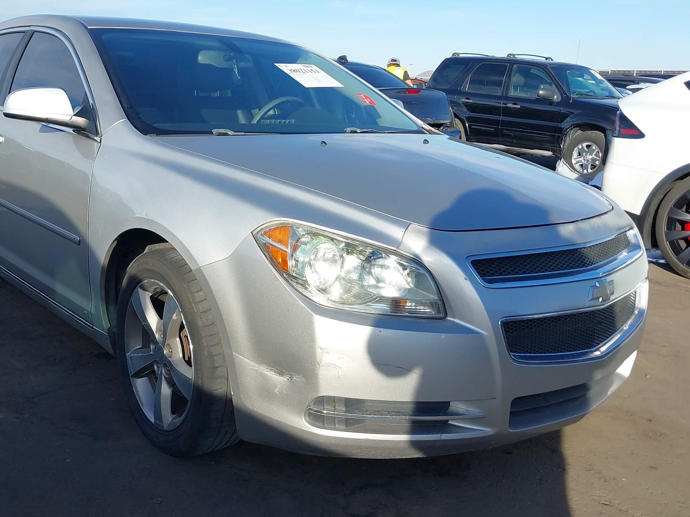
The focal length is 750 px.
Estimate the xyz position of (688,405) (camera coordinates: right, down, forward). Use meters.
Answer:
(1.57, 0.68, 3.54)

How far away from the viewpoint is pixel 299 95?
148 inches

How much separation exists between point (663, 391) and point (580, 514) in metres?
1.30

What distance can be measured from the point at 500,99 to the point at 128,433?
1002 cm

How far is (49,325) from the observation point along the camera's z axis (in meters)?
4.14

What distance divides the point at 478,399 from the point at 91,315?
1.70 meters

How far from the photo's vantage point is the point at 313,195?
2.48 meters

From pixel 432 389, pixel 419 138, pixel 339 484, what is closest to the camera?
pixel 432 389

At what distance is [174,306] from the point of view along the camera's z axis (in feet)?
8.77

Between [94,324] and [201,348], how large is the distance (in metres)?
0.87

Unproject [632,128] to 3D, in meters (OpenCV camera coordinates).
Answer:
(2.20, -1.00, 5.91)

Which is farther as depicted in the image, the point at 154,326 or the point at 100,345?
the point at 100,345

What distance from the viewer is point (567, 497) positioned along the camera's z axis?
8.92 feet

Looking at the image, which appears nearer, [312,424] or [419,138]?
[312,424]

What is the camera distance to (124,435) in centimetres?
298

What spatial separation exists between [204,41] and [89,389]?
5.89 ft

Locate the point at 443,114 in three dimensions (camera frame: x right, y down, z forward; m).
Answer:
(1.21, -1.79, 9.42)

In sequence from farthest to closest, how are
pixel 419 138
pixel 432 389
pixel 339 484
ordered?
1. pixel 419 138
2. pixel 339 484
3. pixel 432 389

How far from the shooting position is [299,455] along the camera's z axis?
2.93m

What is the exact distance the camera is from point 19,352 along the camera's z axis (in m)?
3.73

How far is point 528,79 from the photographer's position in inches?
463

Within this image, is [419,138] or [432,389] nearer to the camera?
[432,389]

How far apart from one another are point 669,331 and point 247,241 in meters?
3.14
